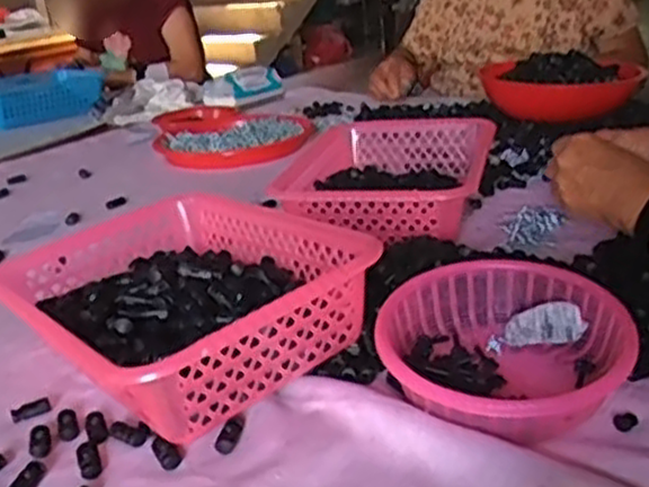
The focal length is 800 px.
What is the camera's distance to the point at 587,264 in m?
0.667

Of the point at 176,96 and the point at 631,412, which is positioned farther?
the point at 176,96

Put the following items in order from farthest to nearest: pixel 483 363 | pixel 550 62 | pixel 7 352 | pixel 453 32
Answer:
pixel 453 32 > pixel 550 62 > pixel 7 352 > pixel 483 363

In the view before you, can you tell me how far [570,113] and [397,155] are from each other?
0.889 ft

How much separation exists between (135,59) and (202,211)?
1183 mm

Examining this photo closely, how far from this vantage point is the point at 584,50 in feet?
4.520

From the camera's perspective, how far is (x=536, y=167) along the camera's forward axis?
3.061ft

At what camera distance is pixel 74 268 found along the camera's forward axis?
705 millimetres

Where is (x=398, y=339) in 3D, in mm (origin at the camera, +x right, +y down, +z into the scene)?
(52, 68, 564)

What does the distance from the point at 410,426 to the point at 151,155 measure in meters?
0.783

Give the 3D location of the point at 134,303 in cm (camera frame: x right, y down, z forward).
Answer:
(-13.9, 4.4, 58.9)

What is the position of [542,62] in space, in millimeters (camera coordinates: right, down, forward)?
(307, -254, 1116)

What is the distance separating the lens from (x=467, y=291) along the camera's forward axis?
608mm

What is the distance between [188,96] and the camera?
158.1cm

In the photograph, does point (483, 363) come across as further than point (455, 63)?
No

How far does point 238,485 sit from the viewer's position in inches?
18.56

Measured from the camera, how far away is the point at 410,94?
1.441 m

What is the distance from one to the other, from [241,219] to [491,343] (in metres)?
0.242

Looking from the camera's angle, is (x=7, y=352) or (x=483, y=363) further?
(x=7, y=352)

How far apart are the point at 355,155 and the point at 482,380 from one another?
0.493 m

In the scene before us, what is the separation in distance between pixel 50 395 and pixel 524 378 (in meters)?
0.345

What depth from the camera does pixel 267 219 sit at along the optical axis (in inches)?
26.07

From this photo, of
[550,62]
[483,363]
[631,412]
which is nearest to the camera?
[631,412]
